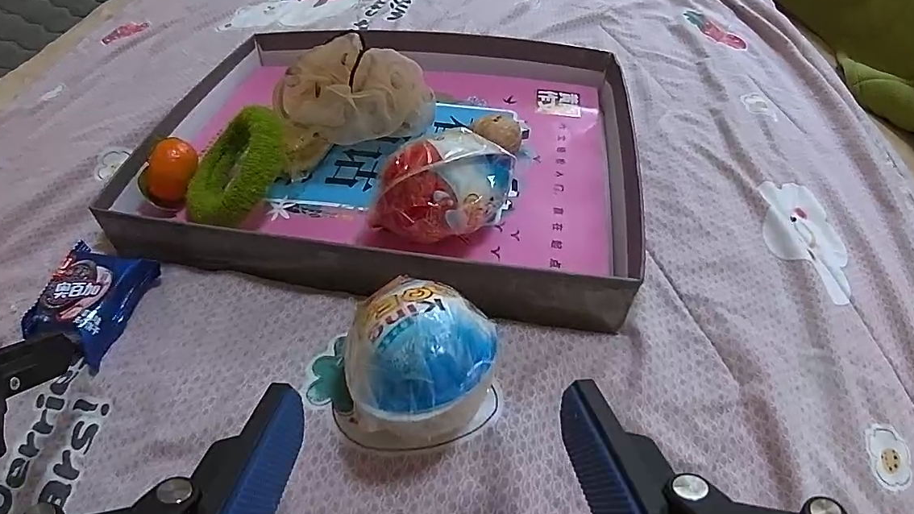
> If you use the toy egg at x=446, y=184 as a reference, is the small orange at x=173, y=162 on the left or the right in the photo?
left
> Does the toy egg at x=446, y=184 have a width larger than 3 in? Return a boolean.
false
